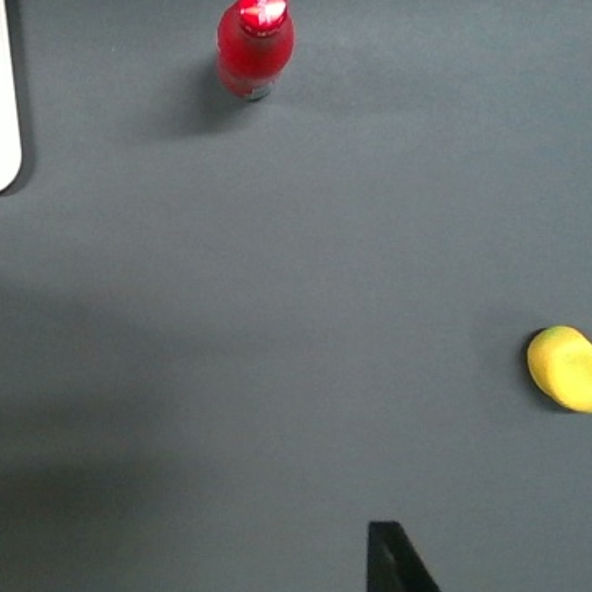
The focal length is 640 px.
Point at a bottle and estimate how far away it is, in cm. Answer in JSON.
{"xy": [256, 30], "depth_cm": 36.9}
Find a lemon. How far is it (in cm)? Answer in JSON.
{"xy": [566, 365], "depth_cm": 54.6}
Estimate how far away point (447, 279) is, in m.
0.57
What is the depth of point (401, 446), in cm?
60.1
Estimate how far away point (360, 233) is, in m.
0.57
